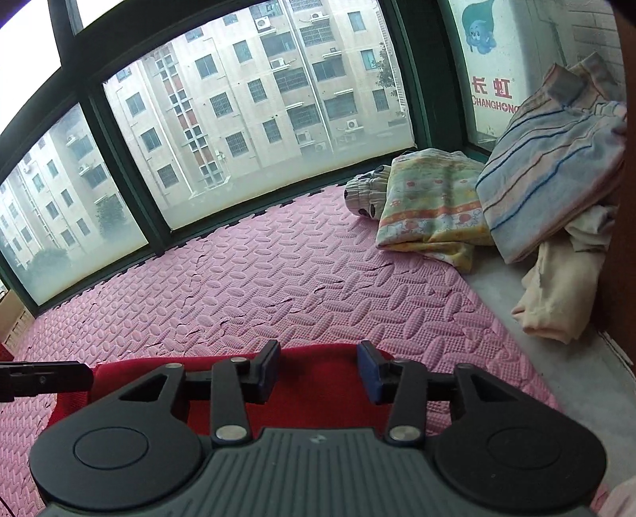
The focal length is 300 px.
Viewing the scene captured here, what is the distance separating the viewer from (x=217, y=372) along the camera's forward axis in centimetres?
8.3

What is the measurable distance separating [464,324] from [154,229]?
579 mm

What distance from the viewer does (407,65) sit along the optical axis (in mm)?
440

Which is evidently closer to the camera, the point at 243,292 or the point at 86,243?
the point at 243,292

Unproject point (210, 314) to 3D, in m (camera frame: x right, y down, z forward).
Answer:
(-0.129, 0.047, 0.338)

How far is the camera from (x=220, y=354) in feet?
0.92

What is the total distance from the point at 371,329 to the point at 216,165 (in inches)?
18.16

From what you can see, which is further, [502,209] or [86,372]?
[502,209]

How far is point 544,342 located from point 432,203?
19.6 cm

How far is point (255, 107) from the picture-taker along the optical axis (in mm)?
482

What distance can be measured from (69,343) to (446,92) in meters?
0.86

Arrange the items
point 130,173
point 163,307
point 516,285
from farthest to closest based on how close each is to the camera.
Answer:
point 130,173 > point 163,307 > point 516,285

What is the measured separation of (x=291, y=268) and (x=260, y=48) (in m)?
0.41

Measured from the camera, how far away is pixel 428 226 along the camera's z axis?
0.30 meters

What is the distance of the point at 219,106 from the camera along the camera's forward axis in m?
0.47

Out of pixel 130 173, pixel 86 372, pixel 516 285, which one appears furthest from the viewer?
pixel 130 173

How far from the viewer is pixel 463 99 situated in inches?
17.97

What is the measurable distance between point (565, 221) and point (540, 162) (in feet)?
0.19

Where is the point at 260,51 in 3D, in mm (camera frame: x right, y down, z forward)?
(-104, -408, 417)

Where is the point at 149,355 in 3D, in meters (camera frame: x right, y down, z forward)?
(-0.206, 0.098, 0.311)

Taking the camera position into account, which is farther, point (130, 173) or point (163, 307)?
point (130, 173)

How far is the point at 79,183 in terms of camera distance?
1.577 ft

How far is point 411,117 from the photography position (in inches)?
20.43
